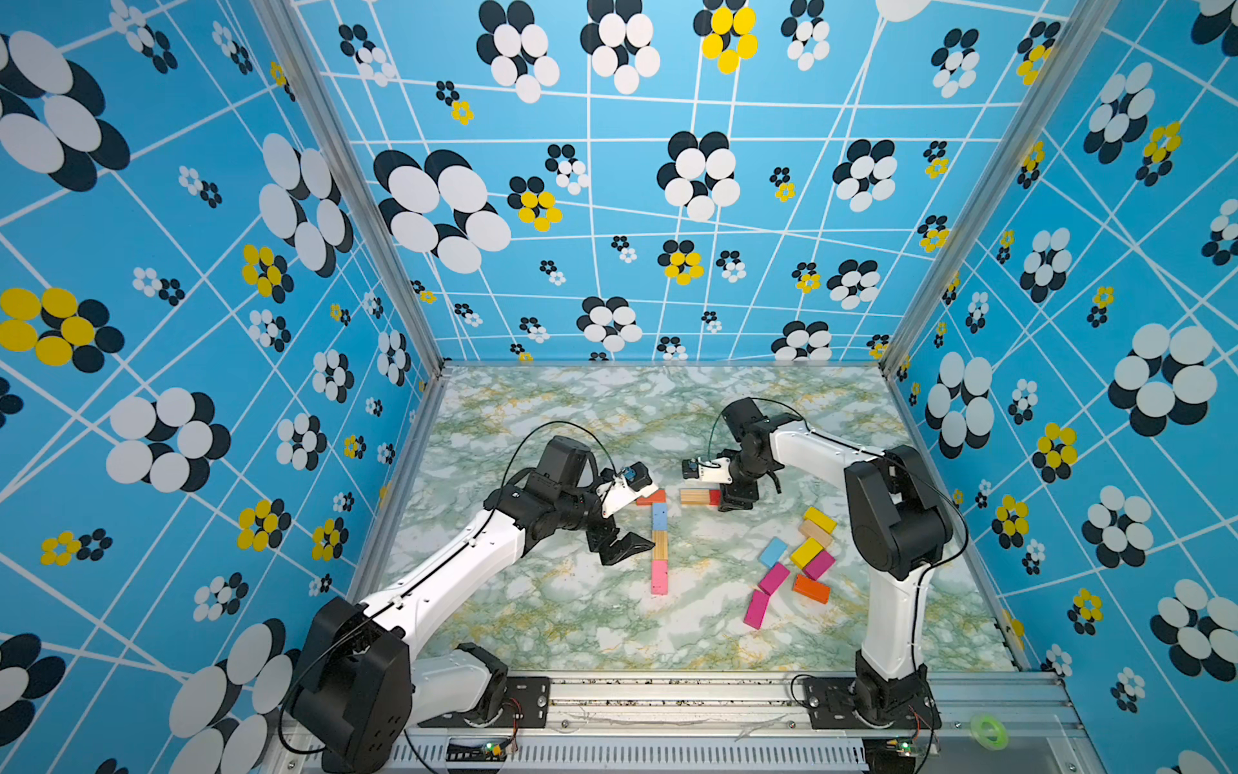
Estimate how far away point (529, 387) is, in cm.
118.1
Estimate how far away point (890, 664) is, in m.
0.624
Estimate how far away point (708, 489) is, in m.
0.989
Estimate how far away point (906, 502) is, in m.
0.582
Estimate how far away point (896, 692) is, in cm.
63.7
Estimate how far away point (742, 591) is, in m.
0.868
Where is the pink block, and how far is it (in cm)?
(659, 569), 88.5 cm
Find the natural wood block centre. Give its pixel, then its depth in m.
(689, 496), 0.976 m
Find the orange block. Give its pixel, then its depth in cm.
(801, 584), 87.9 cm
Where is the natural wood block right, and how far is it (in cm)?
(808, 529), 93.3 cm
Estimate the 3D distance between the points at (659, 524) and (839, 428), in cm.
49.3
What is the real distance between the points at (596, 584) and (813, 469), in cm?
45.5
